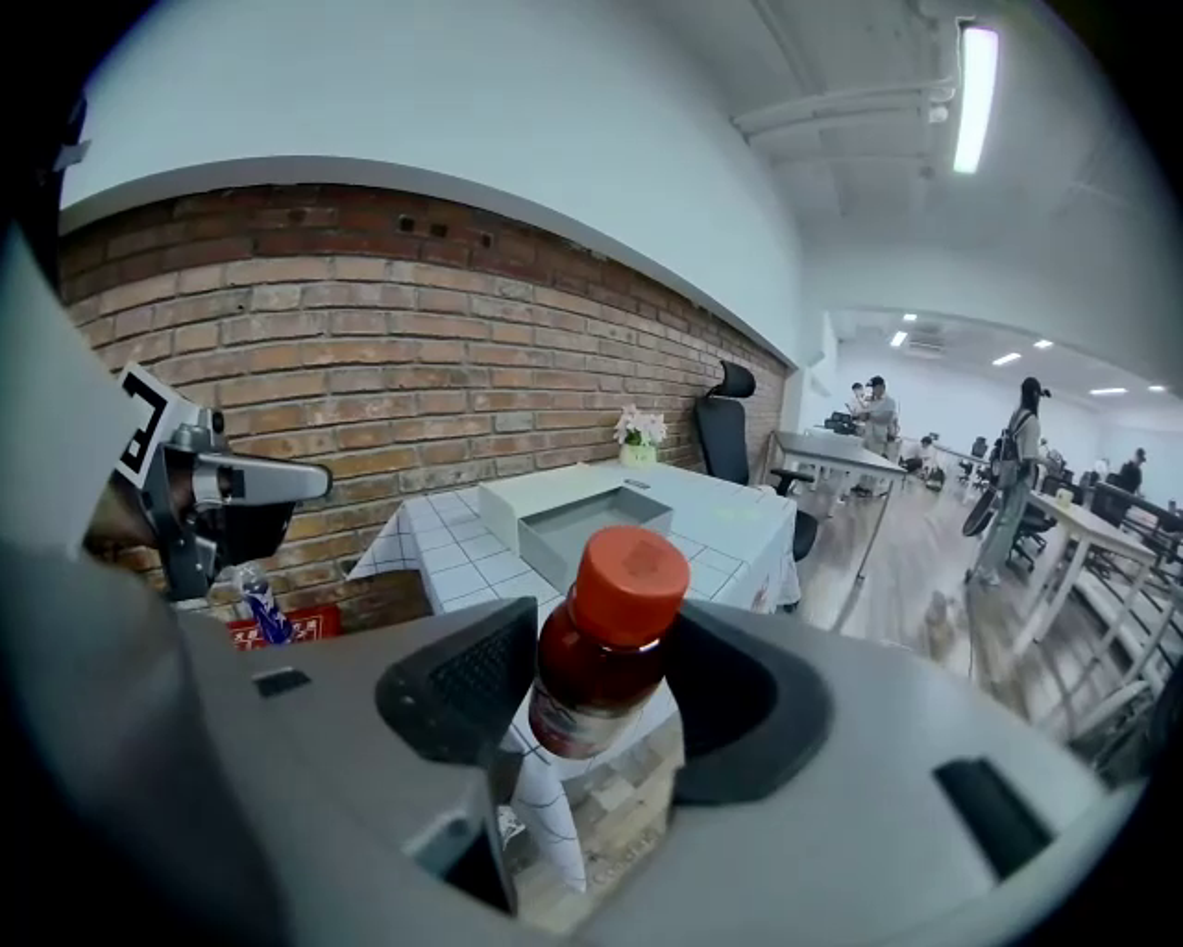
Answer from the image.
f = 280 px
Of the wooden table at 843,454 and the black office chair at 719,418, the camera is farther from the wooden table.
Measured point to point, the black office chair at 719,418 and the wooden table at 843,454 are 44.2in apart.
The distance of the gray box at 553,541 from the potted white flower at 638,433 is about 20.7in.
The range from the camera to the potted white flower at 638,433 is 34.5in.
